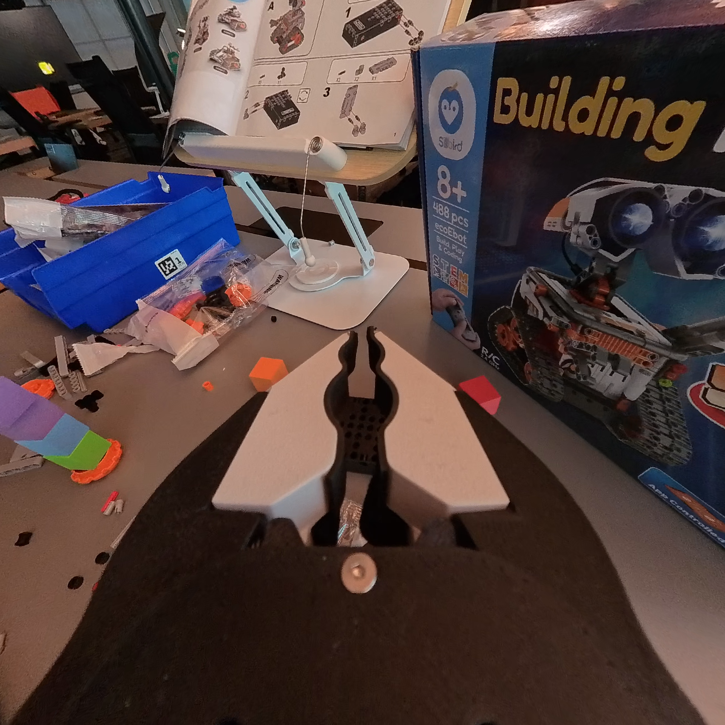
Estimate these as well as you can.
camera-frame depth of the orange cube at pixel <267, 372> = 294 mm
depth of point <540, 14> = 148 mm
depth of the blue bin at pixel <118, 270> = 402 mm
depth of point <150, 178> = 565 mm
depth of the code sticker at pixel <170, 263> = 457 mm
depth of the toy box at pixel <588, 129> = 130 mm
